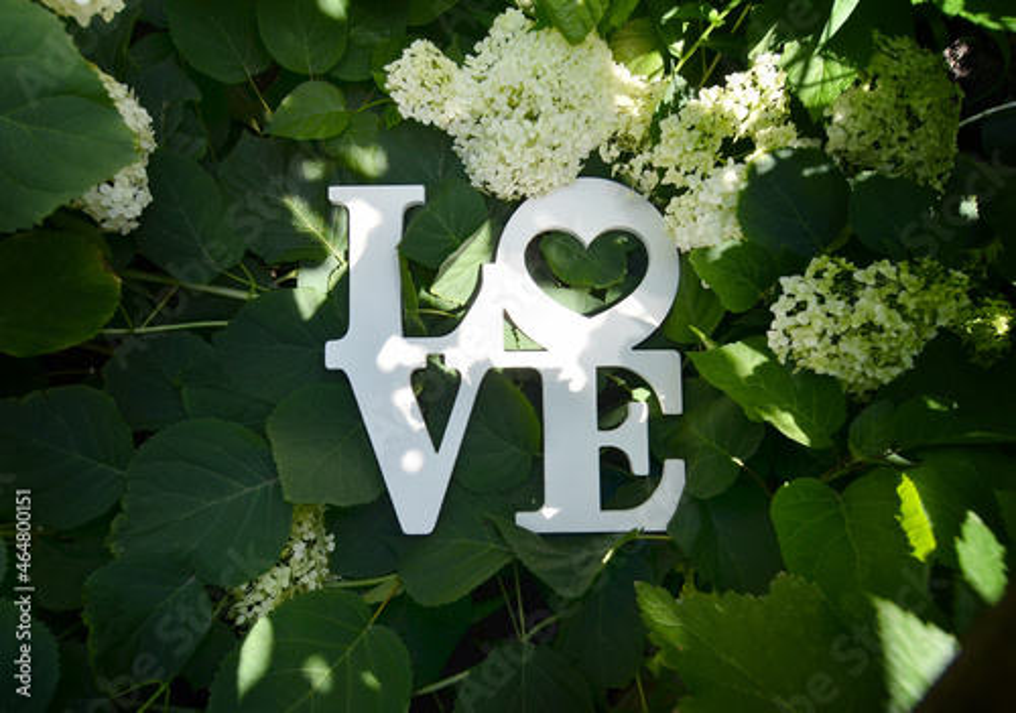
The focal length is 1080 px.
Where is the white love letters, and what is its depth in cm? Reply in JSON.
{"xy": [484, 350], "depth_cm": 73.2}
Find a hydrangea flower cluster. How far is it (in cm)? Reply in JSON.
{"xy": [517, 102], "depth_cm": 73.2}
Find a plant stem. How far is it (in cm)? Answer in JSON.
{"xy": [187, 287], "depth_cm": 77.1}
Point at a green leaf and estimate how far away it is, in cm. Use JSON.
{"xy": [206, 502], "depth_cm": 71.6}
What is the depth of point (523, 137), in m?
0.720
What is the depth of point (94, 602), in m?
0.688
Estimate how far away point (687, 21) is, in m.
0.752
